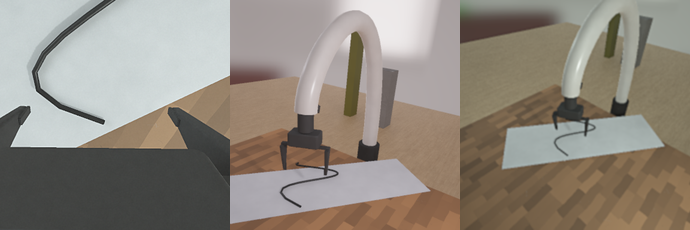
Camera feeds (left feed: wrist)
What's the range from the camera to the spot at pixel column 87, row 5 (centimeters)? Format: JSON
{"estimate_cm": 19.9}

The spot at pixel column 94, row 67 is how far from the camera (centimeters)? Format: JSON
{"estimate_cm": 23.0}

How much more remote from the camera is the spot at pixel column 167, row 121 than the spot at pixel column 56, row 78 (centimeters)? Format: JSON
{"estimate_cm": 4.2}

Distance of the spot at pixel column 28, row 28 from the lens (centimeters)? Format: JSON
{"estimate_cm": 20.3}

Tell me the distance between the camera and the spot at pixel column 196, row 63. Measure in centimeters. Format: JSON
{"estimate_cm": 24.0}

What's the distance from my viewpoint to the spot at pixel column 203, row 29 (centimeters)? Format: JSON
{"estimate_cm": 22.3}

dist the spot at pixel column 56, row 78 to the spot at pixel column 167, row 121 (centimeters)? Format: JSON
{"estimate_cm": 14.5}

